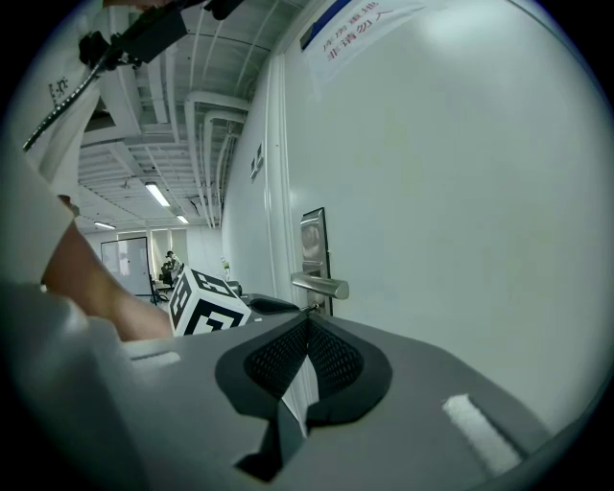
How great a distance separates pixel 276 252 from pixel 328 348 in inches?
13.71

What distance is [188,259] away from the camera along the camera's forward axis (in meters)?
3.83

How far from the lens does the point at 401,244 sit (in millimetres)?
150

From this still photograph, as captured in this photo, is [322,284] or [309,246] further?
[309,246]

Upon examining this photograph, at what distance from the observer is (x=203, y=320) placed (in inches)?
4.81

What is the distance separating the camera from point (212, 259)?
159.50 inches

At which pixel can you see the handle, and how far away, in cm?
(321, 286), 17.9 cm

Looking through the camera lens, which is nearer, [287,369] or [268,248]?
[287,369]

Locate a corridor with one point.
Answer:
(162, 259)

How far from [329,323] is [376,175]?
7.04 inches

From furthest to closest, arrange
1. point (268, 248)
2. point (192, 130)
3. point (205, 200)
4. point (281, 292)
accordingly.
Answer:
point (205, 200) > point (192, 130) > point (268, 248) > point (281, 292)

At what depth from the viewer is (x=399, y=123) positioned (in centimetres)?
12.8

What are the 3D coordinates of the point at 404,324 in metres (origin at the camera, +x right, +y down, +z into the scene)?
(0.120, 0.103, 0.145)

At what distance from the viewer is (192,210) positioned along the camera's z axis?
3212mm

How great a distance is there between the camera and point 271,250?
1.384 feet

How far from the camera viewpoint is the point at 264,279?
0.59 meters

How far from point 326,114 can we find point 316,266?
0.988 ft

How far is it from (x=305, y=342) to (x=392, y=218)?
16.0 centimetres

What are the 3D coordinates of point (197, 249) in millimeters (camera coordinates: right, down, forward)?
(-3482, 240, 3902)
